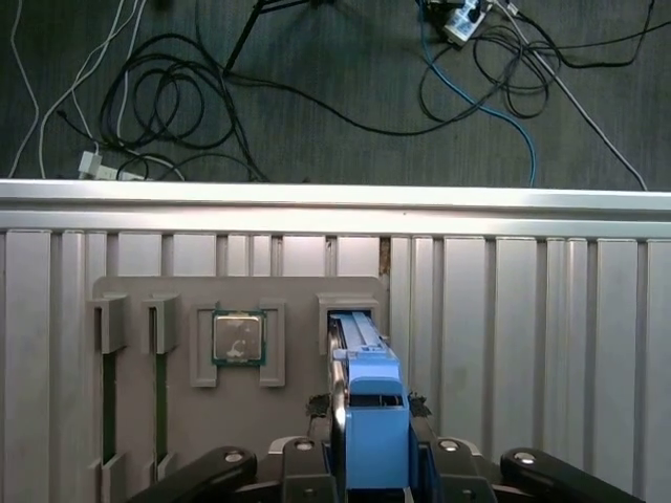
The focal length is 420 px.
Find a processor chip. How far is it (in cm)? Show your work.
Location: (238, 339)
Endpoints: (239, 311), (239, 365)
Size in the image = 365 - 311 = 54 px
True size ≈ 3.7 cm
Depth = focal length × true size / size in the image = 420 × 3.7 / 54 = 28.8 cm
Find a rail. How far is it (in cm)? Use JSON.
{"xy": [336, 195], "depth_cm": 30.3}
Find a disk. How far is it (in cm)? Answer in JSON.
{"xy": [372, 405], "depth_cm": 13.6}
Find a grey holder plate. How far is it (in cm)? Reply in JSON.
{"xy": [210, 440], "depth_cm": 29.3}
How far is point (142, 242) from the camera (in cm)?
29.9
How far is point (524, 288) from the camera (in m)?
0.310
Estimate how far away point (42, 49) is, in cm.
111.7
